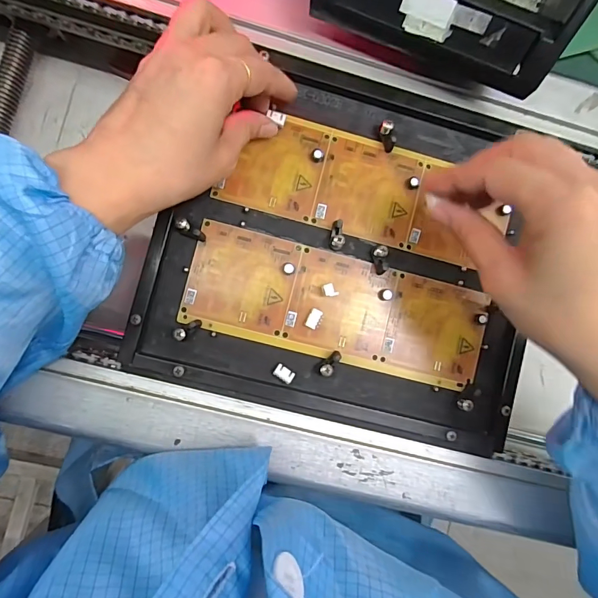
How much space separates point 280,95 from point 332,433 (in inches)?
8.88

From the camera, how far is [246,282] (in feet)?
0.95

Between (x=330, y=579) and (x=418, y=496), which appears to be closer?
(x=330, y=579)

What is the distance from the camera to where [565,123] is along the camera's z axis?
0.30 m

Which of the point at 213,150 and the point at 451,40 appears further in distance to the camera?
the point at 451,40

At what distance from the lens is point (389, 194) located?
30.2cm

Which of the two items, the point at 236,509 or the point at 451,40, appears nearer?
the point at 236,509

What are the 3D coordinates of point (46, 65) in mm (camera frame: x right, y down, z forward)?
(-229, -212, 380)

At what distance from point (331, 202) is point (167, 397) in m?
0.17

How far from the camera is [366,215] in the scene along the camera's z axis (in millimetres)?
300

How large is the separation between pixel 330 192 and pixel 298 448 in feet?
0.59

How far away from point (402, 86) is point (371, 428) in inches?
9.59

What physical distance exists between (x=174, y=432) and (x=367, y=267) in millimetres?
172

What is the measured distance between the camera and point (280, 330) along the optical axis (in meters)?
0.29

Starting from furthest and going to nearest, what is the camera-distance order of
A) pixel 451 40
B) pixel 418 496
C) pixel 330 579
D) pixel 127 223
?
pixel 418 496, pixel 451 40, pixel 127 223, pixel 330 579

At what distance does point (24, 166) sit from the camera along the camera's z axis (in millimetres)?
180

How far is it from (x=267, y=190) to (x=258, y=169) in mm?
15

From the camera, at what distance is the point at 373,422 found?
0.970 ft

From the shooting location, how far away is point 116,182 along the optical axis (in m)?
0.21

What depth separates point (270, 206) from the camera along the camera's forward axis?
0.29 meters

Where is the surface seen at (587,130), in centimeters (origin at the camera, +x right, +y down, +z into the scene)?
(20.9, -12.3, 30.4)

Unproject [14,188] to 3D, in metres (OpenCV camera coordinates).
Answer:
(-0.119, -0.046, 0.175)

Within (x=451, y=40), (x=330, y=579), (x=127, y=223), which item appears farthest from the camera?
(x=451, y=40)
